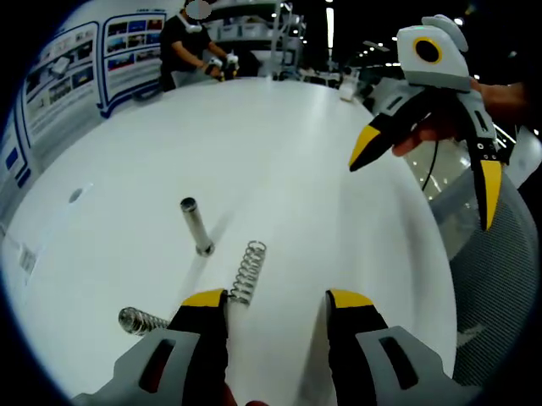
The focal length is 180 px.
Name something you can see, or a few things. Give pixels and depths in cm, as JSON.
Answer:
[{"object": "pin", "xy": [196, 227], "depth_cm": 11.8}, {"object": "spring", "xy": [247, 271], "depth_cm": 13.7}]

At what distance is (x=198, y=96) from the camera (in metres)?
0.604

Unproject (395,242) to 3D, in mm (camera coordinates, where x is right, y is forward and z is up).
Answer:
(138, 167, -40)

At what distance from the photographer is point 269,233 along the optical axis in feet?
0.542

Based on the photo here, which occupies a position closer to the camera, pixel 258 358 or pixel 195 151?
pixel 258 358

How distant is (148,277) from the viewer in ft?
0.388

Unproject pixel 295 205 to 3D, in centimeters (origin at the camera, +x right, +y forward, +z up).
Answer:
(2.4, 19.4, 0.2)

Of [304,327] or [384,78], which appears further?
[384,78]

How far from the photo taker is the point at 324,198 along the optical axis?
20.6 cm

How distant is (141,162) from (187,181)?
122 mm

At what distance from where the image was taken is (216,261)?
0.140 m

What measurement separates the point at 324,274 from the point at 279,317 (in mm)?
53

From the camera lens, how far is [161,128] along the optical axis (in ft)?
1.115

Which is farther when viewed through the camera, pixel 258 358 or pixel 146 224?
pixel 146 224

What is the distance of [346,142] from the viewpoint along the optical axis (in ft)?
1.109

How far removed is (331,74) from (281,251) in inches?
231.81

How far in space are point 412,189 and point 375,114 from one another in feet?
2.778

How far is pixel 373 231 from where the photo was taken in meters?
0.176
